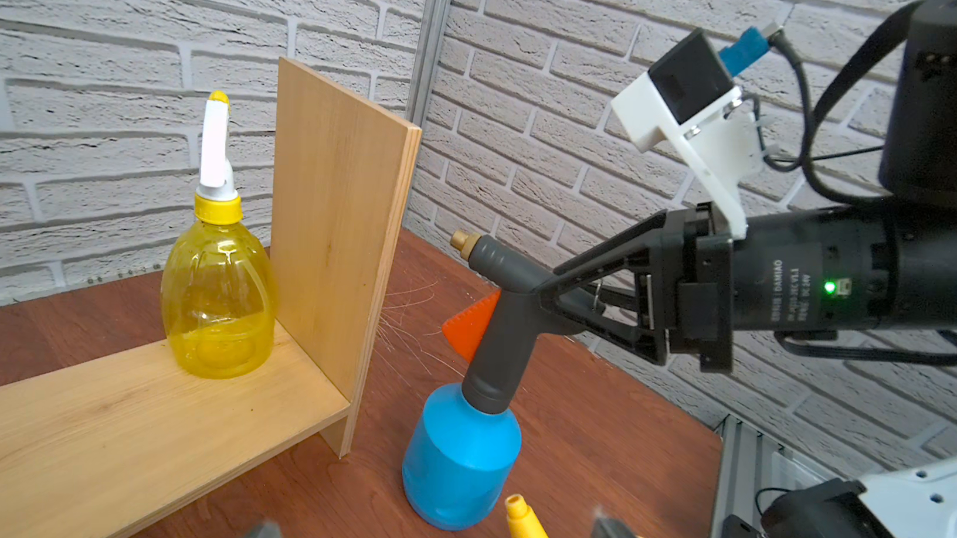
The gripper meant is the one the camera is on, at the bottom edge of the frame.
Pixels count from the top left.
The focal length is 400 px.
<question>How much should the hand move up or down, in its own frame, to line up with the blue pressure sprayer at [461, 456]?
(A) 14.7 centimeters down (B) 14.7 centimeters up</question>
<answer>(A)</answer>
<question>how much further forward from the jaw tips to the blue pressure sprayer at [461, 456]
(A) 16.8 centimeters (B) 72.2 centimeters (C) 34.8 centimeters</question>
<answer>(A)</answer>
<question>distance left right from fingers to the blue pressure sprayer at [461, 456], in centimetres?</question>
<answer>1.7 centimeters to the right.</answer>
